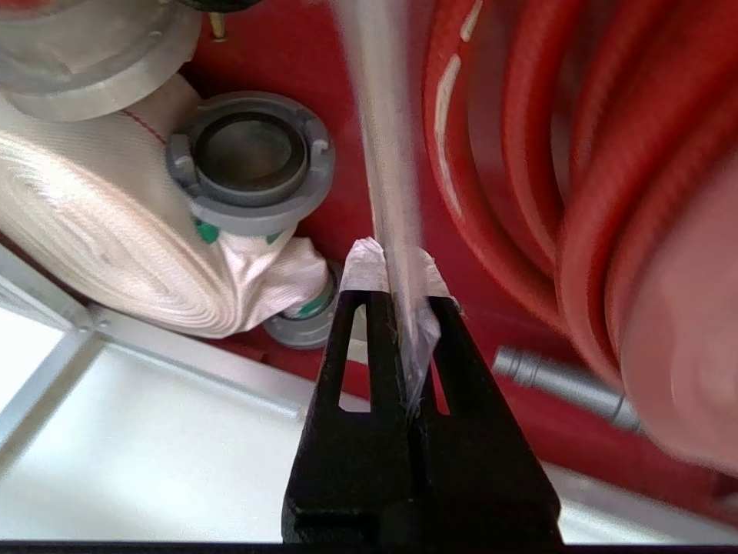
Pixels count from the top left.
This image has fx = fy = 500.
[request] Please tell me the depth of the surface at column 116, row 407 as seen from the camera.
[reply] 48.4cm
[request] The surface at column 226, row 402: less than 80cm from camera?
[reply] Yes
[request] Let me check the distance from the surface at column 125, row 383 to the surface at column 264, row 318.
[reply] 15.6cm
